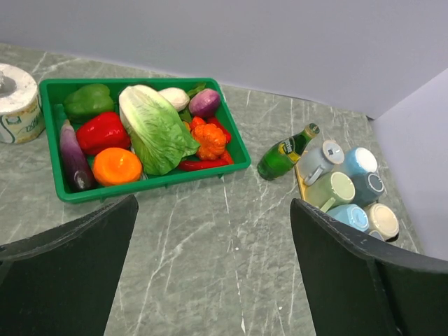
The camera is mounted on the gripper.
Which object lies further away from the lens, the mug at pixel <318, 162> or the green crate?
A) the green crate
B) the mug
B)

Width of the mug at pixel <318, 162> please.
A) 0.040 metres
B) 0.113 metres
C) 0.067 metres
C)

longest dimension the green crate
A) 0.613 metres
B) 0.134 metres
C) 0.369 metres
D) 0.222 metres
C)

